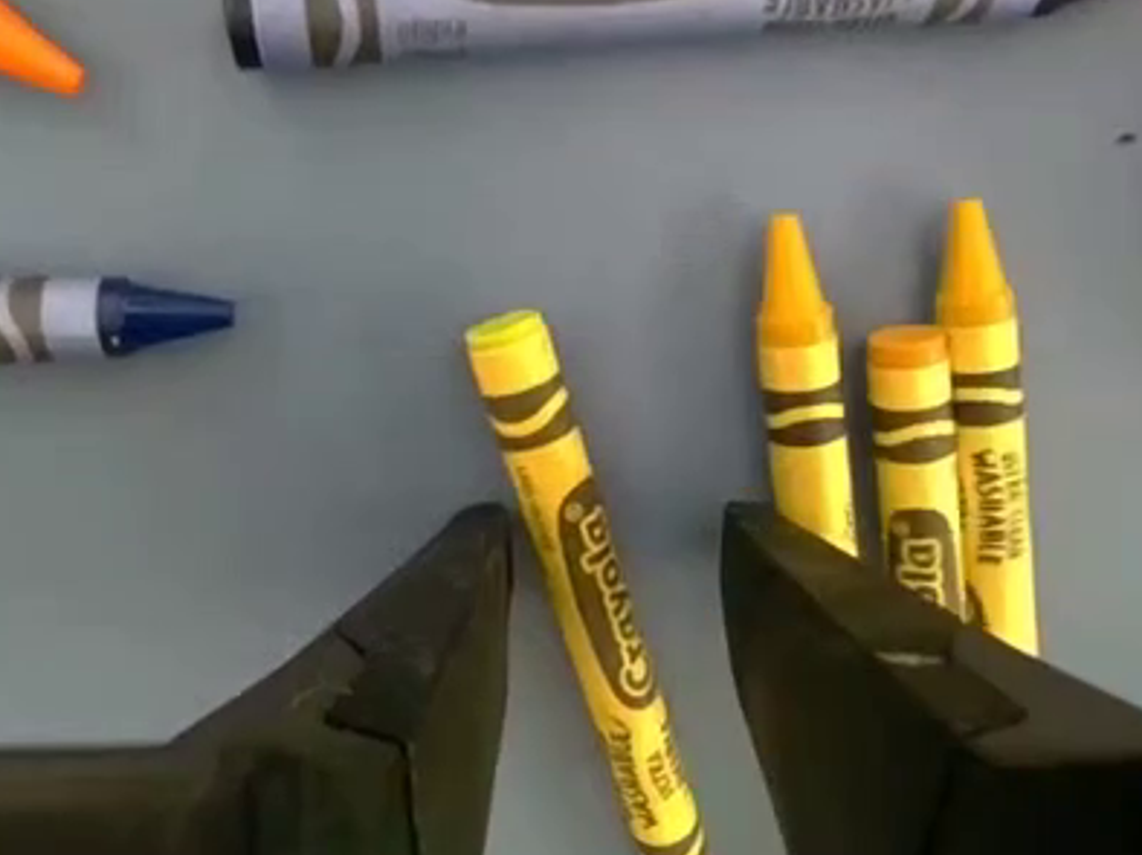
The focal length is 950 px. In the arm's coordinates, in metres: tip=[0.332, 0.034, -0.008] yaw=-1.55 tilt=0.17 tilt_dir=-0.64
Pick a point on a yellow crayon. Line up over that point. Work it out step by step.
Yellow crayon: at (586, 575)
Going straight down, the gripper lands at: (612, 562)
Error right in the picture ≈ -0.004 m
Error up in the picture ≈ 0.001 m
Picture right, in the arm's axes = (cos(yaw), sin(yaw)) = (cos(-1.55), sin(-1.55)) = (0.021, -1.000)
Picture up, in the arm's axes = (-sin(yaw), cos(yaw)) = (1.000, 0.021)
Move = error right * picture right + error up * picture up = -0.004 * (0.021, -1.000) + 0.001 * (1.000, 0.021) = (0.001, 0.004) m
Goal = tip + move = (0.332, 0.034) + (0.001, 0.004) = (0.333, 0.038) m
Distance to move = sqrt(0.001^2 + 0.004^2) = 0.004 m
Lined up before the move (within 0.02 m)? 0.004 < 0.02, so yes
